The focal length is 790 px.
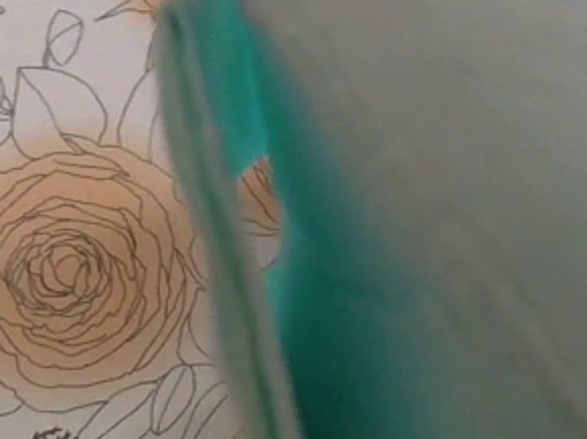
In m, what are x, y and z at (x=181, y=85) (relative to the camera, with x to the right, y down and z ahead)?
(-0.019, -0.023, 0.134)

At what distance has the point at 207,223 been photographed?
0.431 ft

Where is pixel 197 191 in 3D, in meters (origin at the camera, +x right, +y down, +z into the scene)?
(-0.016, -0.005, 0.132)

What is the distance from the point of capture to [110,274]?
5.05 inches

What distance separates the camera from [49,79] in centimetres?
13.4

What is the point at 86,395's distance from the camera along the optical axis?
0.405ft

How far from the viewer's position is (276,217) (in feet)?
0.43

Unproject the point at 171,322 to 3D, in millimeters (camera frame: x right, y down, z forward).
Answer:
(-19, 16, 128)

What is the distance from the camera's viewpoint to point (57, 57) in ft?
0.44

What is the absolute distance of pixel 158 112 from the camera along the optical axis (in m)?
0.14

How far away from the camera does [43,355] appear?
124mm

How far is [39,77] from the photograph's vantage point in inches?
5.27
